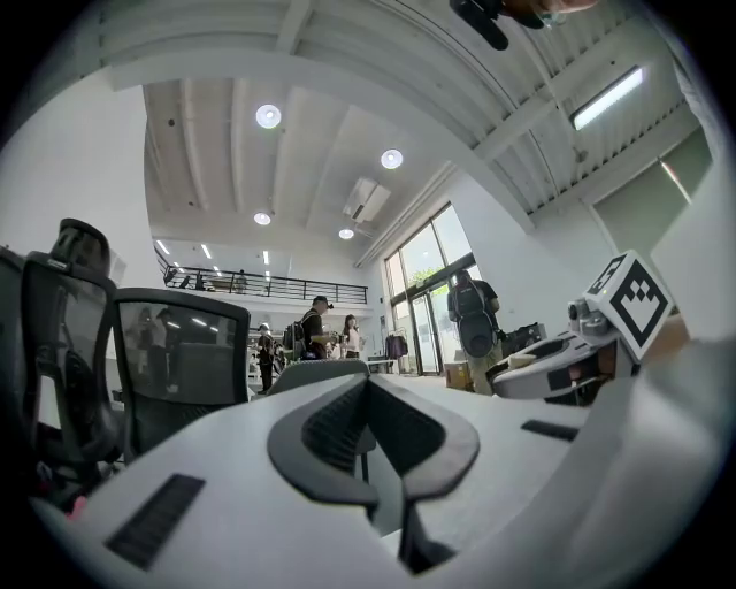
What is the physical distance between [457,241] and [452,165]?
201.9 centimetres

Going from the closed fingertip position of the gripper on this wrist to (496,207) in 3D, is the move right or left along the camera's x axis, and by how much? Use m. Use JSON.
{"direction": "right", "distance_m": 2.724}

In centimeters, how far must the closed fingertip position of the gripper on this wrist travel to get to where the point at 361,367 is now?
55.2

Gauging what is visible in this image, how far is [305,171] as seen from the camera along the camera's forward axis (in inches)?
173.85

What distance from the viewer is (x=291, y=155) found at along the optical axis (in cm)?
387.6

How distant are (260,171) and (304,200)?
1.70 meters

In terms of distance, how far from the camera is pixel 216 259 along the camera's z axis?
4744 mm

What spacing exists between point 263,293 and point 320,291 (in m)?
2.03

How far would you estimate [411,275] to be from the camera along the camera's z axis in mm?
5713

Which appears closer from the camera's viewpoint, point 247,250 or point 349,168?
point 349,168

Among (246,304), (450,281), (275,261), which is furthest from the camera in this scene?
(275,261)

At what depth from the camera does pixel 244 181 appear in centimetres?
418.4

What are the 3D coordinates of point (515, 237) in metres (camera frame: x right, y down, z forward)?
(2.840, -1.042, 2.628)

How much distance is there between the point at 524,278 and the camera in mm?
2484

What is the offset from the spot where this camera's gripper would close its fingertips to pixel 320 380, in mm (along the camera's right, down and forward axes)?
(-163, 242, 422)

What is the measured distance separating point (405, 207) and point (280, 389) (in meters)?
5.56

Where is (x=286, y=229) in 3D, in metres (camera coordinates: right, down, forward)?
(-2.987, -2.344, 5.941)

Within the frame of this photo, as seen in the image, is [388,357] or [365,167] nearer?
[365,167]

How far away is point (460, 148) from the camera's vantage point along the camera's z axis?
1205mm

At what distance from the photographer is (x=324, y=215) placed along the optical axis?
233.98 inches

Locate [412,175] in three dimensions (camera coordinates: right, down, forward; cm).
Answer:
(139.2, -358.6, 464.3)

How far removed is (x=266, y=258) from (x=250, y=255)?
582mm

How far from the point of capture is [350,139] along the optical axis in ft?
11.89

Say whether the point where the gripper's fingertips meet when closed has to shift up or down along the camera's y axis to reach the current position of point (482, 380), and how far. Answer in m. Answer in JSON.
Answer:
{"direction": "down", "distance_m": 0.866}

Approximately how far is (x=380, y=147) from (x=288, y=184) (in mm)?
2992

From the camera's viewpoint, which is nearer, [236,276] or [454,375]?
[454,375]

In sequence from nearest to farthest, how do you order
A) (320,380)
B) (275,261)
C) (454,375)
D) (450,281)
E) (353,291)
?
(320,380)
(454,375)
(450,281)
(275,261)
(353,291)
